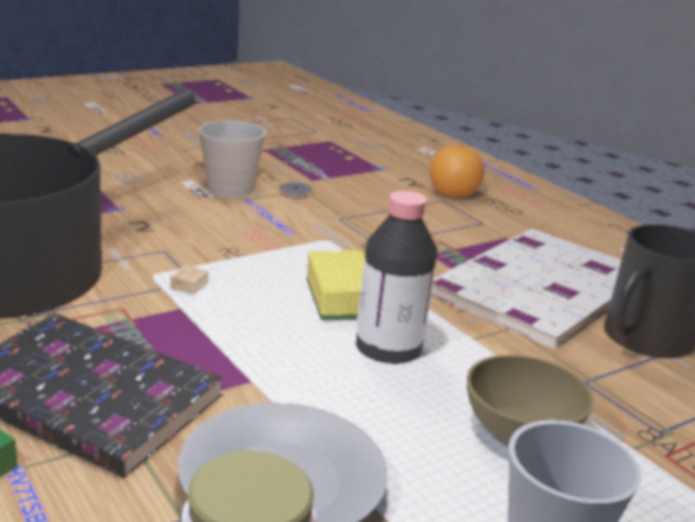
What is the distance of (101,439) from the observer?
59.9 centimetres

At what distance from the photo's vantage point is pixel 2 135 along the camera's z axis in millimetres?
884

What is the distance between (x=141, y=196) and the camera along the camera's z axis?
3.491 feet

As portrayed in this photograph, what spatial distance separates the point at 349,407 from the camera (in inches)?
27.26

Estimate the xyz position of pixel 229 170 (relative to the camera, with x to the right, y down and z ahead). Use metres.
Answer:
(-0.147, -0.113, 1.064)

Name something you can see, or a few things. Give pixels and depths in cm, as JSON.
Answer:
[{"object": "cup", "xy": [231, 157], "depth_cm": 105.4}, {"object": "sponge", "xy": [335, 282], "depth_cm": 81.6}, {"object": "pot", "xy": [8, 237], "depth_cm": 73.5}]

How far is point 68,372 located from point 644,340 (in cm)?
51.9

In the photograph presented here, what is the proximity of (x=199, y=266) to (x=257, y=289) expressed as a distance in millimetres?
77

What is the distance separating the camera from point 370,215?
1.072 meters

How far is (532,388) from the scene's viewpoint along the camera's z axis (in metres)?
0.712

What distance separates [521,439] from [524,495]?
4.4 centimetres

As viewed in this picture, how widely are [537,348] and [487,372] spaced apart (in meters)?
0.124

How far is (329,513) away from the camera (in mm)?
566

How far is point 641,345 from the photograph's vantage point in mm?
816

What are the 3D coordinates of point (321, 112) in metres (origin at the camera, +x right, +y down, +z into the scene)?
(-0.046, -0.252, 1.466)
